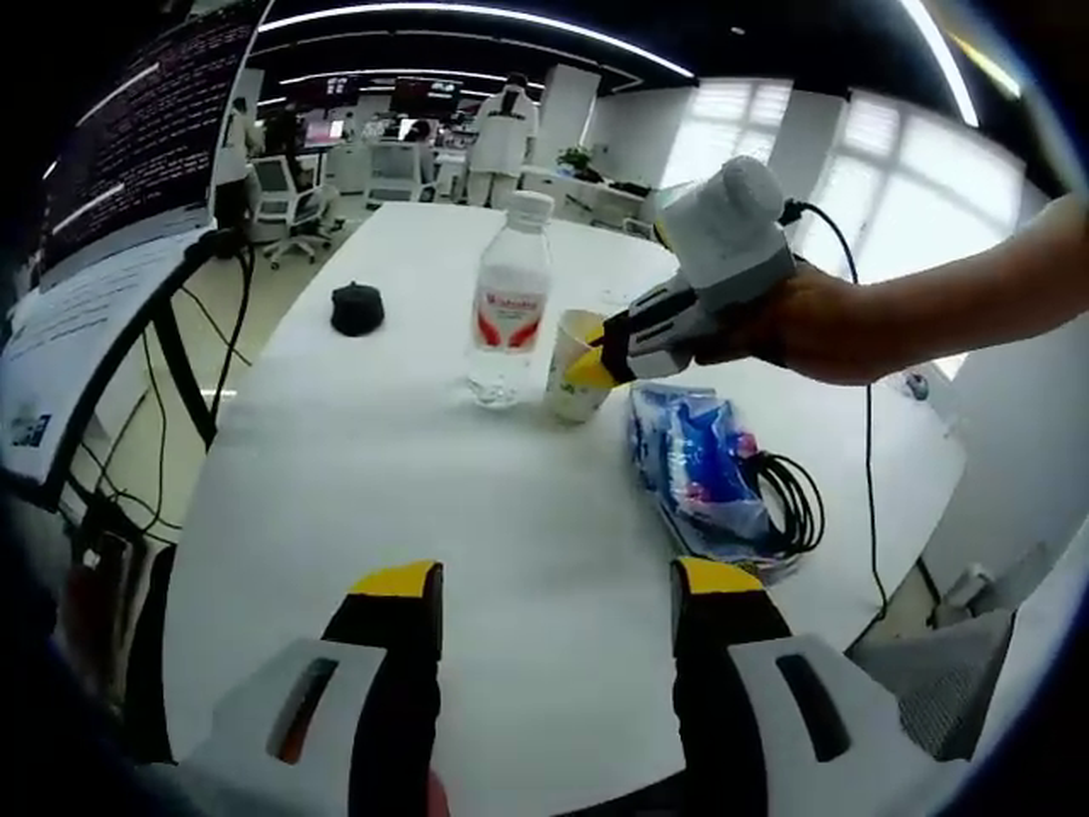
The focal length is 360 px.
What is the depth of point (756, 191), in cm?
13.1
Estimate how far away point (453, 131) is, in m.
2.425
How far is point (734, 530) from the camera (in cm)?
24.0
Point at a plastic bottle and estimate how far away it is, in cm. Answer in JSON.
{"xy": [516, 262], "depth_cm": 23.0}
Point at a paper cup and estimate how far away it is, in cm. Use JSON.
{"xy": [572, 404], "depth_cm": 30.8}
